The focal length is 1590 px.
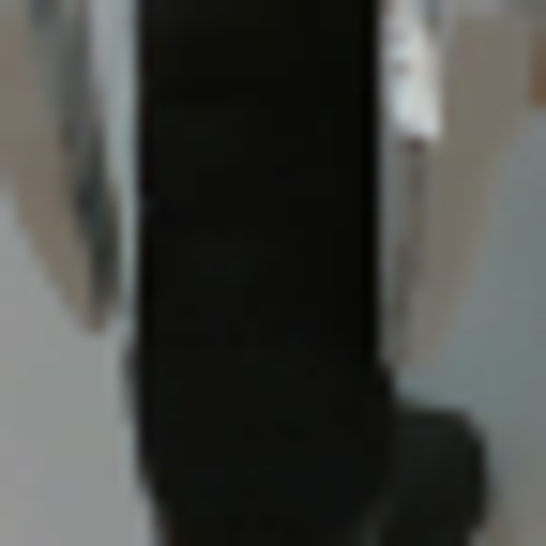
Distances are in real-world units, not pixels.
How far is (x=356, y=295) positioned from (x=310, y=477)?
0.020m

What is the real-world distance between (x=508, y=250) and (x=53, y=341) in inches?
3.38

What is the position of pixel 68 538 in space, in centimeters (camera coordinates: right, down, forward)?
(-3.7, 4.9, 29.3)

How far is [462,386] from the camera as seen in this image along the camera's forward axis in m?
0.243

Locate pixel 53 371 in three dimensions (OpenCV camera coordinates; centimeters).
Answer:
(-3.8, 1.7, 27.9)

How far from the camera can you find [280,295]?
0.530 ft

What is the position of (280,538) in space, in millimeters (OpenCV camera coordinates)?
(1, 29, 171)

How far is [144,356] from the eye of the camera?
0.166 m

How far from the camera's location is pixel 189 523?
0.562 feet

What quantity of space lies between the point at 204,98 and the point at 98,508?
0.146m

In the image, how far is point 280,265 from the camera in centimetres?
16.0

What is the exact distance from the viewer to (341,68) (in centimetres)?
15.6

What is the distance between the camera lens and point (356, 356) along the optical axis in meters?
0.166

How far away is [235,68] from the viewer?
0.155 meters

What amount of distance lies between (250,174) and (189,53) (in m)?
0.013

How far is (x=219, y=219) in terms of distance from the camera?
0.523 feet

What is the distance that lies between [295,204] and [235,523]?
36 mm
